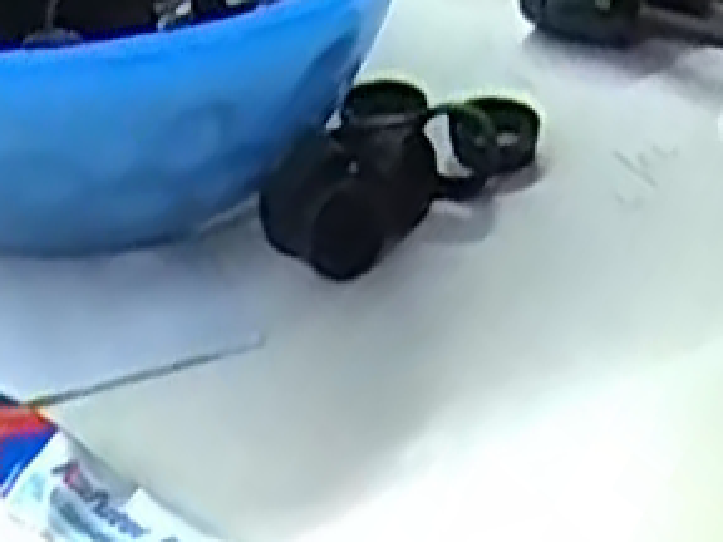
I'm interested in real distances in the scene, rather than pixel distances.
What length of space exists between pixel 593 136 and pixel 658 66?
0.197ft

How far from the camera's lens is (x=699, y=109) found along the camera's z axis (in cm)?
56.7

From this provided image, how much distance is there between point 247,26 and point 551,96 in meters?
0.154

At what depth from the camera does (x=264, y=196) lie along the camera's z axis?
50.7cm

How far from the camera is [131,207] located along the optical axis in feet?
1.565

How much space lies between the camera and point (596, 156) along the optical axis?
1.797 feet

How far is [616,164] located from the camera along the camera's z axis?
544 mm

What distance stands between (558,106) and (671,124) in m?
0.038

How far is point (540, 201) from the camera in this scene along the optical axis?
53.1 centimetres

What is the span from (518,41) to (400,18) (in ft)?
0.216

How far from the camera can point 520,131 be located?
557mm

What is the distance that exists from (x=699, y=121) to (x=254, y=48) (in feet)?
0.564

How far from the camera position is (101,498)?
1.361 ft

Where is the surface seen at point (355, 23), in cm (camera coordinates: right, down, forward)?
(-0.2, -7.1, 49.6)

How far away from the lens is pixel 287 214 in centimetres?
50.0

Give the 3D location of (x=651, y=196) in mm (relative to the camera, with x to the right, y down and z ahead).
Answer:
(89, -23, 526)

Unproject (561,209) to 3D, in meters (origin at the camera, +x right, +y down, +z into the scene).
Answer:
(0.061, -0.019, 0.525)
